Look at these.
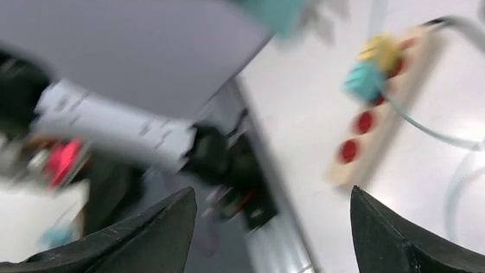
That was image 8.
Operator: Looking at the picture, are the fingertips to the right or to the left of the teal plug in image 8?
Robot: Left.
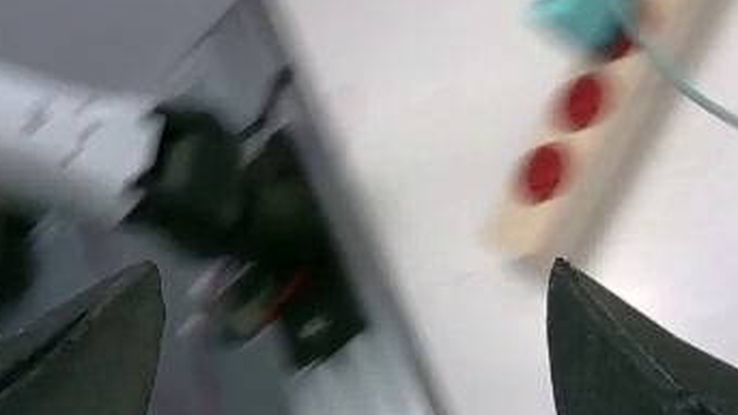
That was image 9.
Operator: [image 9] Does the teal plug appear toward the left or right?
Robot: Right.
